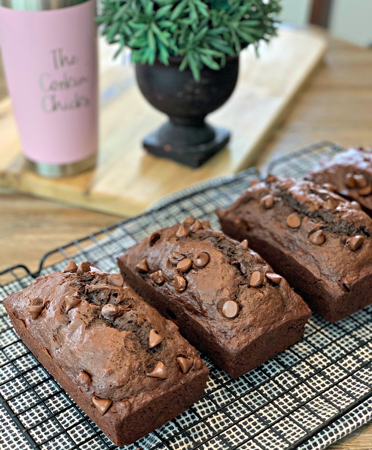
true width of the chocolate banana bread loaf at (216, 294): 8.2 cm
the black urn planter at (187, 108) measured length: 10.2 cm
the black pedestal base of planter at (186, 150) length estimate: 8.1 cm
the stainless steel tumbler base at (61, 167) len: 6.6 cm
